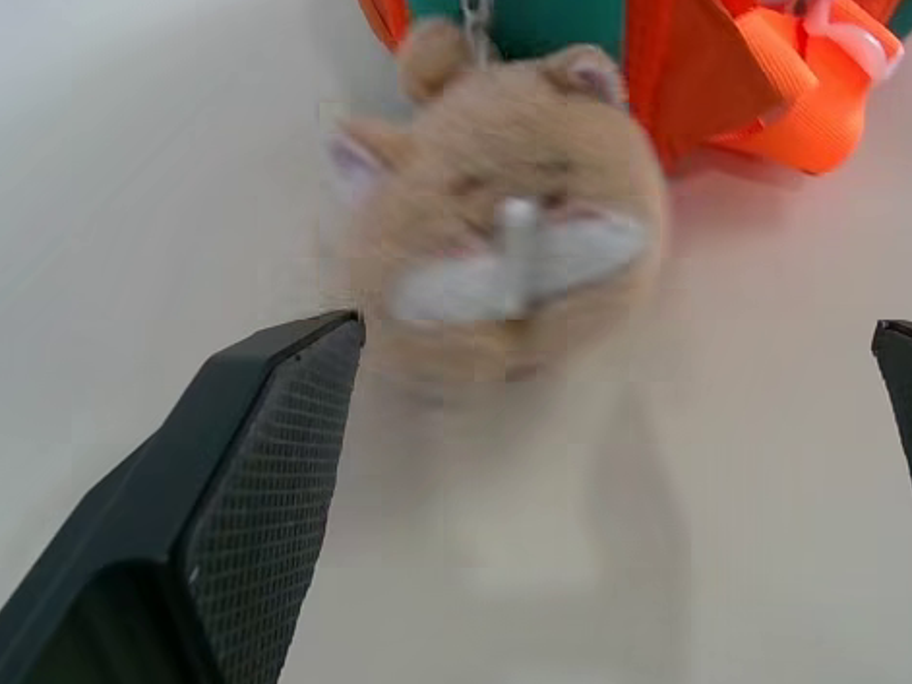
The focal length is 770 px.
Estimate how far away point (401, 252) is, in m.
0.132
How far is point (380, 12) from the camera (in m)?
0.189
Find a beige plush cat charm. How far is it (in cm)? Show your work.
Position in the image: (510, 210)
Edges: (351, 219), (657, 168)
Size in pixels = sqrt((657 - 351)^2 + (219 - 168)^2) = 310 px
Actual size ≈ 5.8 cm
Depth = focal length * actual size / size in pixels = 770 * 5.8 / 310 = 14.4 cm
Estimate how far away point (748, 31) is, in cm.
18.1
